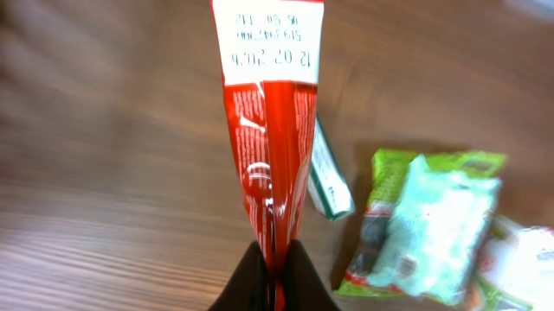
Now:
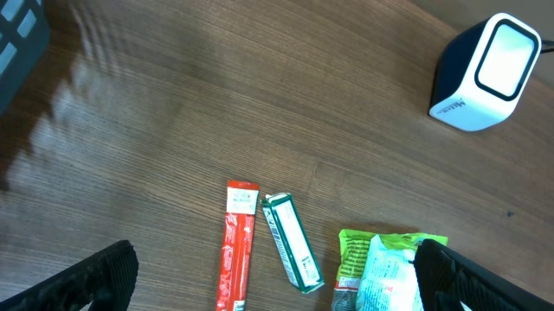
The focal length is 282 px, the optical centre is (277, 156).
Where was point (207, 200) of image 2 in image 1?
[216, 121]
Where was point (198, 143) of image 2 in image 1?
[198, 50]
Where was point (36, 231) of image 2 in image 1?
[33, 163]
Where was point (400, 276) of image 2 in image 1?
[441, 202]
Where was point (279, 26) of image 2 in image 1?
out of view
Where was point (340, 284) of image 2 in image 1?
[371, 210]
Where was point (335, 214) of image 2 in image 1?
[370, 132]
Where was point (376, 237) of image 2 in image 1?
[419, 157]
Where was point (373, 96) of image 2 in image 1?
out of view
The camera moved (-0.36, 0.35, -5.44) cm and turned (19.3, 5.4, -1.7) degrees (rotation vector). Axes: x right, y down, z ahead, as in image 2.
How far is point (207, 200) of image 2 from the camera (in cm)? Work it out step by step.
In image 1: (216, 121)
Lens distortion: small
Without the rotation = (216, 121) rotated by (-19.3, -5.4, 1.7) degrees = (186, 215)
Parallax in x = 186 - 207 = -21 px
Pixels from centre = 186 - 277 = -91 px
Depth = (focal length * move right - pixels from centre * move ahead) / parallax = (282 * (-0.36) - (-91) * (-5.44)) / (-21) = (-101.52 - 495.04) / (-21) = -596.56 / (-21) = 28.4 cm
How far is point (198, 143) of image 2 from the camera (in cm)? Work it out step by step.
In image 1: (198, 50)
Lens distortion: small
Without the rotation = (198, 50) rotated by (-19.3, -5.4, 1.7) degrees = (176, 146)
Parallax in x = 176 - 198 = -22 px
Pixels from centre = 176 - 277 = -101 px
Depth = (focal length * move right - pixels from centre * move ahead) / parallax = (282 * (-0.36) - (-101) * (-5.44)) / (-22) = (-101.52 - 549.44) / (-22) = -650.96 / (-22) = 29.6 cm
